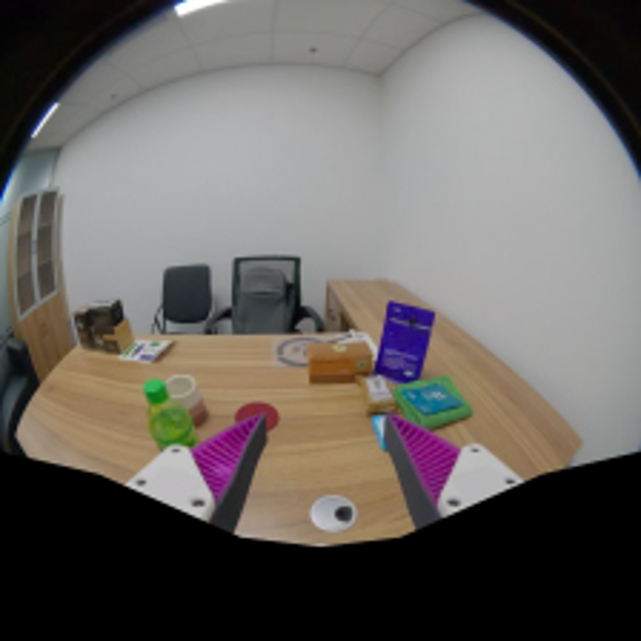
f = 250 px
the depth at the purple box?
=> About 57.2 cm.
Estimate how far the surface at (178, 253) lies from the wooden desk located at (287, 473) in the physical scene.
=> About 173.2 cm.
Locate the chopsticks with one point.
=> Not found.
